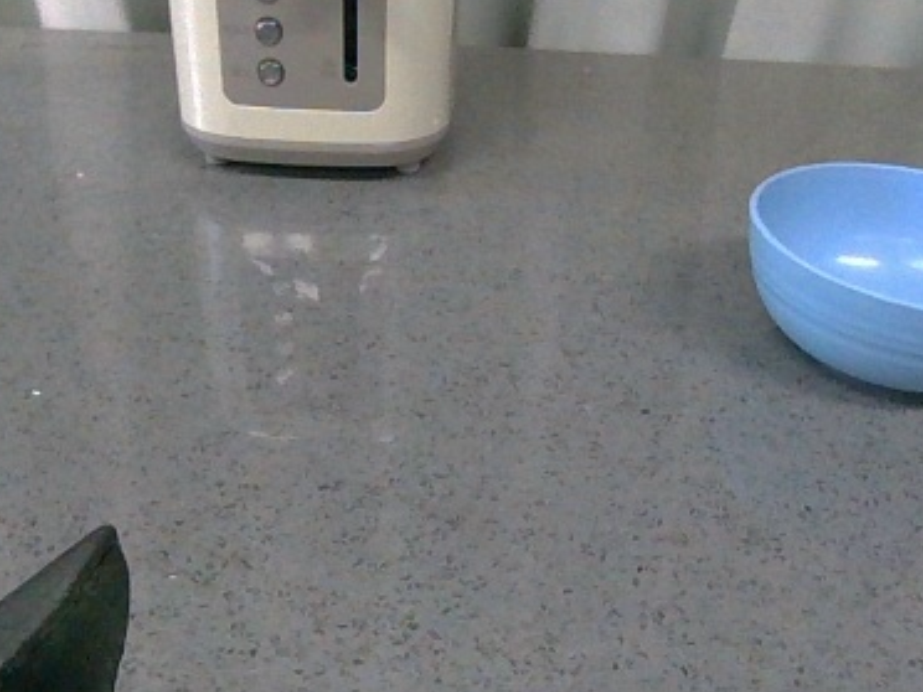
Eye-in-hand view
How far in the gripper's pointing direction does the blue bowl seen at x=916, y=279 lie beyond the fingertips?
About 319 mm.
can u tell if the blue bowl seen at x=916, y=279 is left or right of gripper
Right.
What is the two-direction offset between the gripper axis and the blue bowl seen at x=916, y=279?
Right: 204 mm, then down: 120 mm.
